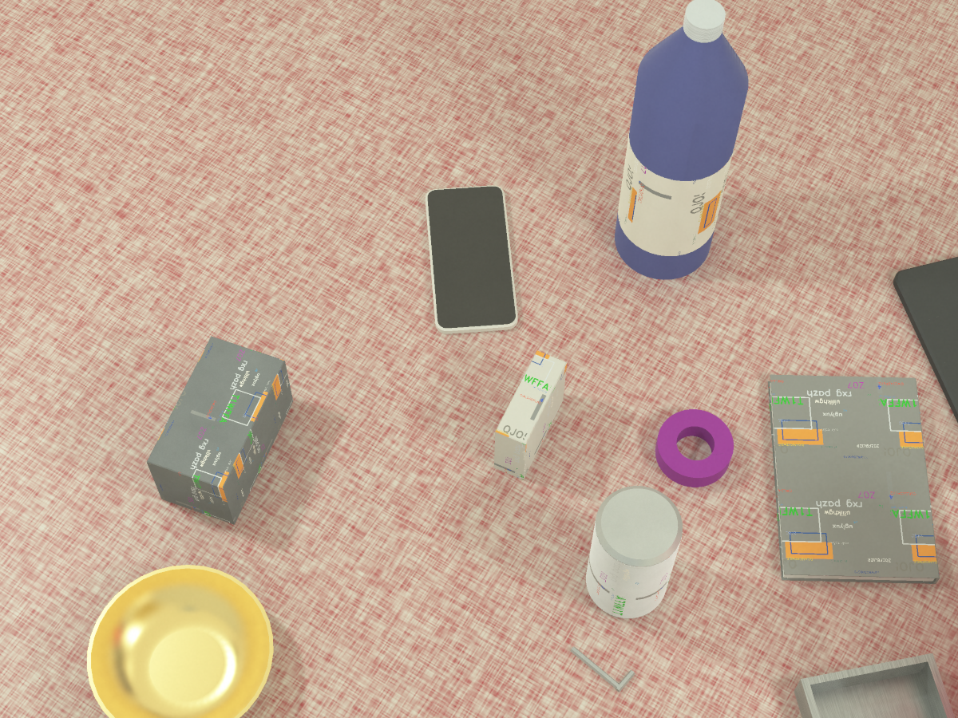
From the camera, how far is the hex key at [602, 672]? 1.31 m
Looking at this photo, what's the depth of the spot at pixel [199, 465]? 1.31 m
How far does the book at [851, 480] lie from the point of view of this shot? 1.38 m
